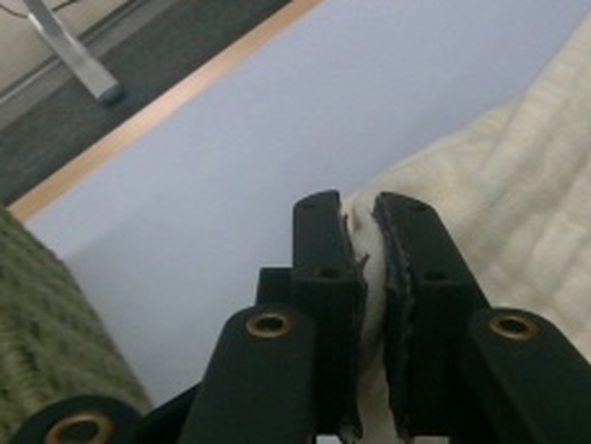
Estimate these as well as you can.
Determine whether the spot at (444, 250) is positioned at a distance of less than 0.2 metres from the camera.
yes
Guess how far the spot at (452, 118) is from the lens. Measure in m. Tell me briefly.
Close to 0.326 metres.
Compare the depth of the spot at (146, 97) and the spot at (410, 310); which is closer to the camera? Tell me briefly.
Should be the spot at (410, 310).
